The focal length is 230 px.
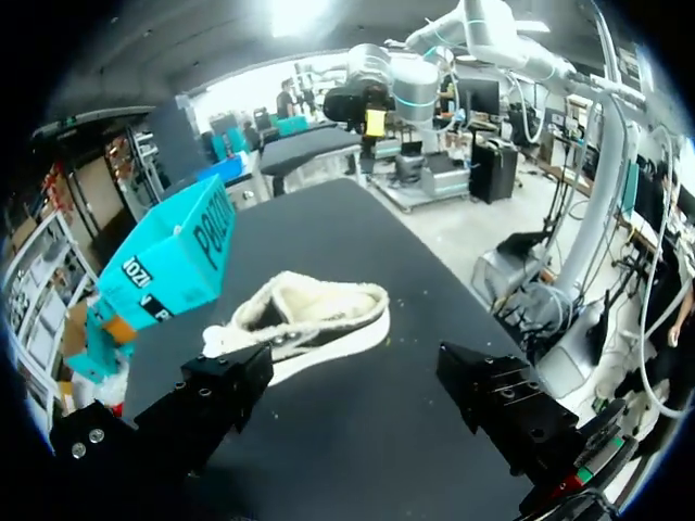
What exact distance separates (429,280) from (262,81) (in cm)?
471.9

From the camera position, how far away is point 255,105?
324.3 cm

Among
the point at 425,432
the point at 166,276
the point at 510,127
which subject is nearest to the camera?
the point at 425,432

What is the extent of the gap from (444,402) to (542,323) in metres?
0.954

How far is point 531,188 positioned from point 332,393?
10.286 feet

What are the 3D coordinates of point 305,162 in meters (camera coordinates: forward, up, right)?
(1.189, 0.593, -0.272)

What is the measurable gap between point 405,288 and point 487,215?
1844 millimetres

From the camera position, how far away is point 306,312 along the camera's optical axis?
0.289 metres

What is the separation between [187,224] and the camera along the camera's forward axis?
0.325 meters

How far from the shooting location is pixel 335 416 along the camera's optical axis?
0.221 m

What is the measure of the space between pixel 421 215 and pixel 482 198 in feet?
2.375

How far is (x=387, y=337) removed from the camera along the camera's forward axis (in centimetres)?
29.2

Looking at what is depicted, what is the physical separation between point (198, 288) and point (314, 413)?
30.5cm

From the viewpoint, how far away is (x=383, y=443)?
19.0 centimetres

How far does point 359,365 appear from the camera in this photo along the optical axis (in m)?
0.267

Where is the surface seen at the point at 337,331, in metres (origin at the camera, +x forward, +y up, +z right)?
(0.248, -0.072, -0.018)

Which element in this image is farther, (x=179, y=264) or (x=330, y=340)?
(x=179, y=264)

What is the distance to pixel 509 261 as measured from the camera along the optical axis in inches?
35.46

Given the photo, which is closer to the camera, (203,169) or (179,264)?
(179,264)

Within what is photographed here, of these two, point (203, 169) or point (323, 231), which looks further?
point (203, 169)

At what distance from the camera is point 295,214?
592 millimetres

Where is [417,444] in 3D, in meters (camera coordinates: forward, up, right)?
(0.183, -0.188, 0.068)

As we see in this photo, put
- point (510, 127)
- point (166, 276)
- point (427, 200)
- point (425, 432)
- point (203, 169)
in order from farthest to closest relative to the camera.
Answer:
point (510, 127)
point (427, 200)
point (203, 169)
point (166, 276)
point (425, 432)
